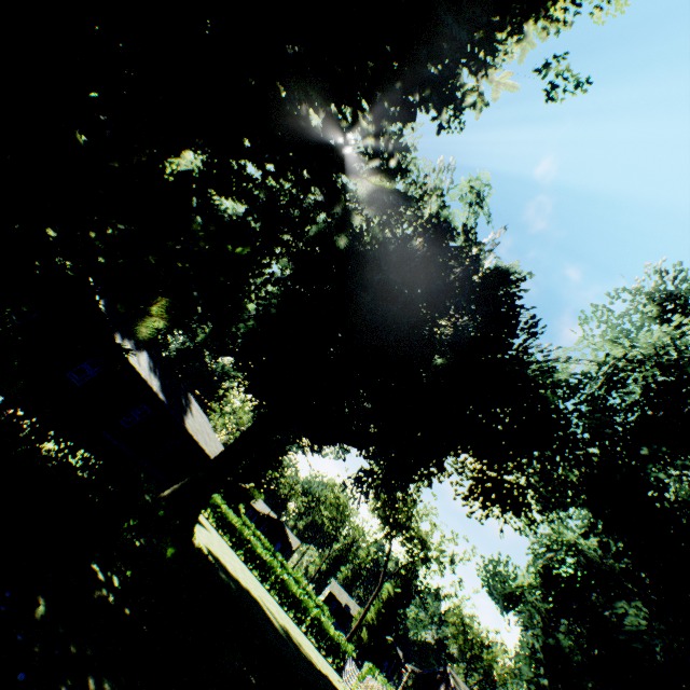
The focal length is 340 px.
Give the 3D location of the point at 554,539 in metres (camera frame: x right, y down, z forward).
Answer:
(16.06, 14.90, 26.42)

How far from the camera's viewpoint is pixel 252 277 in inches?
936

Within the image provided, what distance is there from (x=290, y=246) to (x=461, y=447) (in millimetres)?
17173

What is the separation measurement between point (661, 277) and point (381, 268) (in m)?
17.4

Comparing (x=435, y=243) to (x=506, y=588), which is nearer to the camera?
(x=435, y=243)

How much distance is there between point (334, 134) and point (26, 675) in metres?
9.18

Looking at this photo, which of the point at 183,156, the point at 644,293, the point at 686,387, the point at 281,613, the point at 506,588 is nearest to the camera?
the point at 183,156

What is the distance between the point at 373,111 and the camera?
7086 mm

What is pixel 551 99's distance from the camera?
552 centimetres

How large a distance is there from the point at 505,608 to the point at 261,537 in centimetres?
3750

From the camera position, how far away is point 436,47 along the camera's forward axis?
5918 millimetres

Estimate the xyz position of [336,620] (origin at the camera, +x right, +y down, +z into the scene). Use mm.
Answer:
(-1786, 60831, 76188)

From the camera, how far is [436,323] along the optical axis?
21000 mm

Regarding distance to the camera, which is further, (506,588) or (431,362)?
(506,588)

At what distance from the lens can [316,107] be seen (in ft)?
20.1

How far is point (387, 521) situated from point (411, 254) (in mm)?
37320

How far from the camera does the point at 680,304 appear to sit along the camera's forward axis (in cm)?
2052

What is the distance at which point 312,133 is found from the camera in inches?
167

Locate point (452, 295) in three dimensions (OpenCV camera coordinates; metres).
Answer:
(6.67, -3.05, 21.45)

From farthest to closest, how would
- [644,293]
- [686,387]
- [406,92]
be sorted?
[644,293]
[686,387]
[406,92]

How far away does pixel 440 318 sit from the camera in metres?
21.1

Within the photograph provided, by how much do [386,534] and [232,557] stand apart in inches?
852

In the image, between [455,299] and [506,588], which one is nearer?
[455,299]
